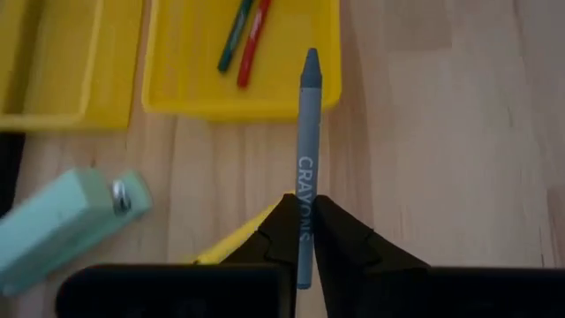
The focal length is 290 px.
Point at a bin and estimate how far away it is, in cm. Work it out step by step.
Position in the image: (238, 104)
Edges: (146, 61), (341, 61)
Size in the image = 341 - 146 = 195 px
True size ~ 11.5 cm
Distance = focal length * true size / size in the image = 290 * 11.5 / 195 = 17.1 cm
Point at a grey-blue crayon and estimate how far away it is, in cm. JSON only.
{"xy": [307, 151], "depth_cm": 10.2}
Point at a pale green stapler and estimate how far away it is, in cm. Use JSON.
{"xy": [61, 220], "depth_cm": 16.1}
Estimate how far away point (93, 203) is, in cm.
16.4
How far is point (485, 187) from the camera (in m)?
0.190
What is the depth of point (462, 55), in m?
0.209
